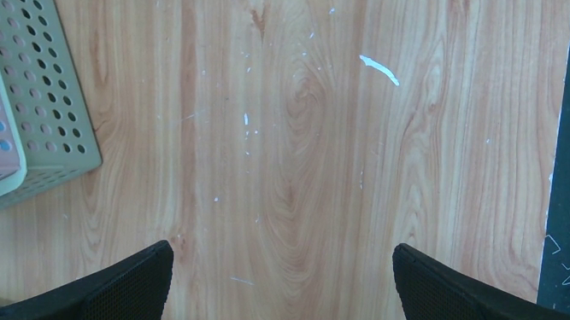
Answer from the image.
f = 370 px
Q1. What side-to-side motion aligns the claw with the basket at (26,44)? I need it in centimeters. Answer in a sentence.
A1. The side offset from the fingertips to the basket at (26,44) works out to 21.2 cm left.

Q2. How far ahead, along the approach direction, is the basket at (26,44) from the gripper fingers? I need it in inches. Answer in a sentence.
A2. The remaining forward travel before the fingers are even with the basket at (26,44) is 8.0 in.

